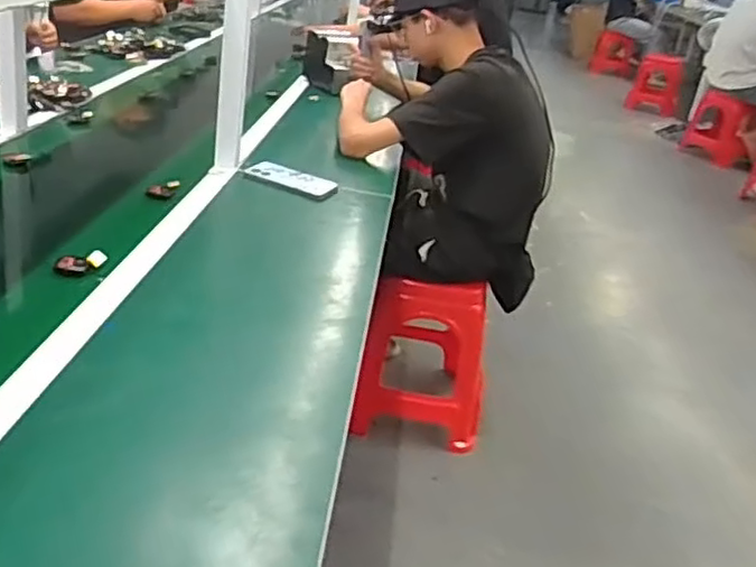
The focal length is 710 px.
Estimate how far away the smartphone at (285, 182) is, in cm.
130.8
